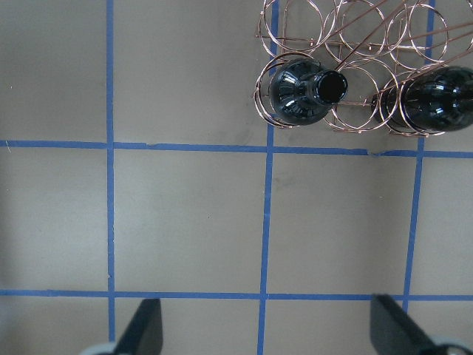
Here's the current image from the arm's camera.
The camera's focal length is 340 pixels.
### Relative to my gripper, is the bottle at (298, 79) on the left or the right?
right

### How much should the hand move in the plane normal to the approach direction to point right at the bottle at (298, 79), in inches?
1.9 right, 5.5 up

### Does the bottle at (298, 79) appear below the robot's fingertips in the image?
no

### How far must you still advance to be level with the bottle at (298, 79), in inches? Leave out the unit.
7.8

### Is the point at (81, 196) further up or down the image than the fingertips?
up

